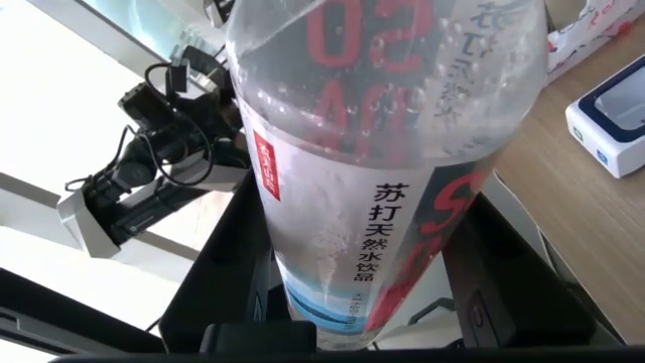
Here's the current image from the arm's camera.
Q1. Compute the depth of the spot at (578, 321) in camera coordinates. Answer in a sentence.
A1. Measured from the camera, the spot at (578, 321) is 2.7 in away.

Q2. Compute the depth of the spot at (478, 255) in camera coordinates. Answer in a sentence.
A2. Measured from the camera, the spot at (478, 255) is 3.4 in away.

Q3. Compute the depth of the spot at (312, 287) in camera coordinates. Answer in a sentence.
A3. Measured from the camera, the spot at (312, 287) is 3.9 in away.

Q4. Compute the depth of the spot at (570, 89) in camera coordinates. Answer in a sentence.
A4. Measured from the camera, the spot at (570, 89) is 18.9 in away.

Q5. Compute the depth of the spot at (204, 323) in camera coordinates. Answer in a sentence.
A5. Measured from the camera, the spot at (204, 323) is 2.8 in away.

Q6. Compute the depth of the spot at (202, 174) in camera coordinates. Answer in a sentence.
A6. Measured from the camera, the spot at (202, 174) is 22.0 in away.

